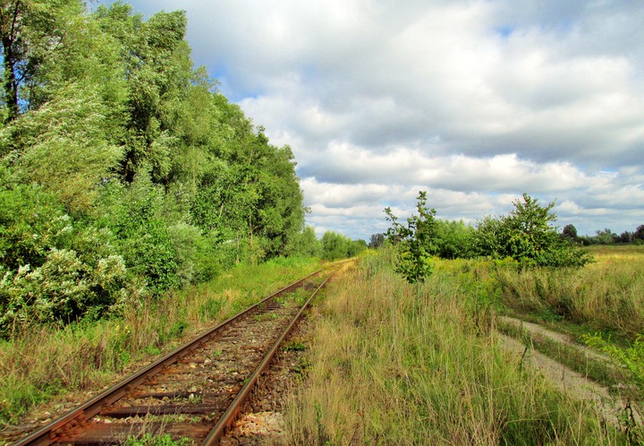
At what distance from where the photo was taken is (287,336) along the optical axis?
832 cm

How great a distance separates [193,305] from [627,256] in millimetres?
34776

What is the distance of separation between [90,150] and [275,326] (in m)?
9.17

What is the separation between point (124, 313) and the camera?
29.2ft

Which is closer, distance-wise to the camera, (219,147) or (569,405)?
(569,405)

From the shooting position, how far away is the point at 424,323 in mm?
6328

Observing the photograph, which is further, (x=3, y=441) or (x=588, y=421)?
(x=3, y=441)

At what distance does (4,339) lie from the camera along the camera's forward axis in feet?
21.8

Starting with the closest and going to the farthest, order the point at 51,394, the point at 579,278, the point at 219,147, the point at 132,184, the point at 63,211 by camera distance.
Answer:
the point at 51,394 → the point at 63,211 → the point at 579,278 → the point at 132,184 → the point at 219,147

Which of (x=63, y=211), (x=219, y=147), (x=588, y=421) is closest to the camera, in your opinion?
(x=588, y=421)

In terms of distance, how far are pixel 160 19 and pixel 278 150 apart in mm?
25116

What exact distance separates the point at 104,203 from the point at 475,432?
44.9 ft

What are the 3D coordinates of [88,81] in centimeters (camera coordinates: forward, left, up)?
(1405, 943, 570)

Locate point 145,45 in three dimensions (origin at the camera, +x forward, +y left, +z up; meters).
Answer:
(21.39, 10.89, 10.94)

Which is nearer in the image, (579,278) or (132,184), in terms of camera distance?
(579,278)

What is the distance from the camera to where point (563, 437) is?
305cm

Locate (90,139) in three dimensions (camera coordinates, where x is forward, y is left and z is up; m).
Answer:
(13.42, 8.94, 3.23)

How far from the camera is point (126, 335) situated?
7.53m

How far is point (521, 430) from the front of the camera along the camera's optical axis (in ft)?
11.0

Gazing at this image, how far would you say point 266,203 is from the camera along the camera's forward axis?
132ft

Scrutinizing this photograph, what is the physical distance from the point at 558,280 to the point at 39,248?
15.0m

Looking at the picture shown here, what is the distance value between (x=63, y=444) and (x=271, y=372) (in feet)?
9.83

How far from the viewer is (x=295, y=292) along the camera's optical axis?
676 inches
